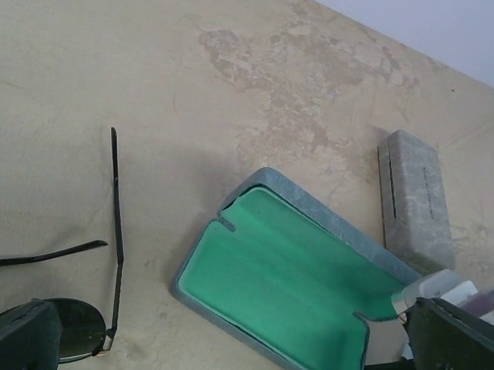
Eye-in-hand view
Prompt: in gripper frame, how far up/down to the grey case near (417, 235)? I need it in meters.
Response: 0.131 metres down

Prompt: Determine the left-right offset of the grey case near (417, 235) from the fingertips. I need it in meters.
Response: 0.178 metres right

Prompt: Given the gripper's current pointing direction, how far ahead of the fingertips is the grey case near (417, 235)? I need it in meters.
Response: Approximately 0.242 metres

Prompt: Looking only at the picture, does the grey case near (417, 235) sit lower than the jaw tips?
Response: No

